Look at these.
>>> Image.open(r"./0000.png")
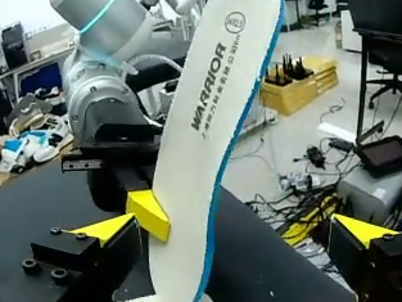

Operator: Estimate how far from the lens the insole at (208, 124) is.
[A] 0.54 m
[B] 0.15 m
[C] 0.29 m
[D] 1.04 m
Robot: [B] 0.15 m
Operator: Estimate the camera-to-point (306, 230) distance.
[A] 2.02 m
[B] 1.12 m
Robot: [B] 1.12 m
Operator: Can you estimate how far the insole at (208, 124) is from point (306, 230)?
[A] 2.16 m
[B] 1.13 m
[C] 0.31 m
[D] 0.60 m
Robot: [B] 1.13 m
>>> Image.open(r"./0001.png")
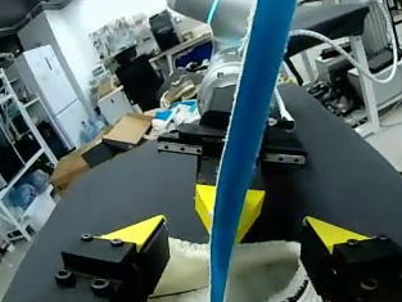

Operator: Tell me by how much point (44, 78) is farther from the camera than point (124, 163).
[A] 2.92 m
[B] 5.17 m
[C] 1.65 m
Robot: [A] 2.92 m
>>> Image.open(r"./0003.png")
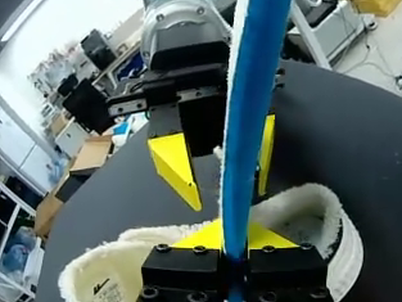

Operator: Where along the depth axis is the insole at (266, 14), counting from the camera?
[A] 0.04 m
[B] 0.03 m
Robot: [A] 0.04 m
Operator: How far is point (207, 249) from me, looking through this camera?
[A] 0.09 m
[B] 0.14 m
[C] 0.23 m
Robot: [A] 0.09 m
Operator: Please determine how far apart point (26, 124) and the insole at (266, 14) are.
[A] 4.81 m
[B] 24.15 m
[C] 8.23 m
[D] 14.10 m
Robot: [A] 4.81 m
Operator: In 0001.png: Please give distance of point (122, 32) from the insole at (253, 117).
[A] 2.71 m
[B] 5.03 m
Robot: [B] 5.03 m
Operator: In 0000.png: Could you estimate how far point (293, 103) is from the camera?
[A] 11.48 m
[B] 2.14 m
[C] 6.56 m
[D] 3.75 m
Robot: [B] 2.14 m
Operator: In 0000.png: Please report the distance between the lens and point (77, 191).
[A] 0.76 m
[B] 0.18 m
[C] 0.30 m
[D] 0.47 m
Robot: [D] 0.47 m
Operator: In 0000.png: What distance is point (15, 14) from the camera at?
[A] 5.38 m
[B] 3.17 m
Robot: [B] 3.17 m
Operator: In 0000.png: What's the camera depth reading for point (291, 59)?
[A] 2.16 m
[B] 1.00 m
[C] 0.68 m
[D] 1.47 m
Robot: [A] 2.16 m
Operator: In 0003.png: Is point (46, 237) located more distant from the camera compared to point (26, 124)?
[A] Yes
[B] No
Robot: [B] No
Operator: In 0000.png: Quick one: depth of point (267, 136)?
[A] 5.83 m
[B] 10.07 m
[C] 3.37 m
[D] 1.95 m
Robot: [D] 1.95 m
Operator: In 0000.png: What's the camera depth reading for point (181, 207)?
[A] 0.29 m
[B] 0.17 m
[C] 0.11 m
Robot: [B] 0.17 m
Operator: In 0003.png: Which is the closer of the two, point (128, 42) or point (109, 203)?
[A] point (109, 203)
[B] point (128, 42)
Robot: [A] point (109, 203)
